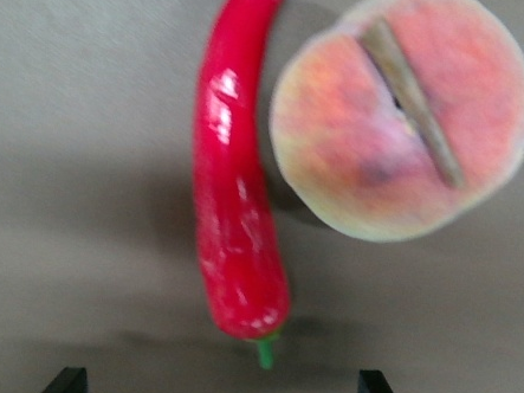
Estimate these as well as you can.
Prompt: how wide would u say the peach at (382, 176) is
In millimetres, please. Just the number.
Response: 73

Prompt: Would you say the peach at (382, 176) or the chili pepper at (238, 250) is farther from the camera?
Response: chili pepper

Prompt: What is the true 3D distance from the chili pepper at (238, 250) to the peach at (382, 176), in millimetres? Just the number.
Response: 58

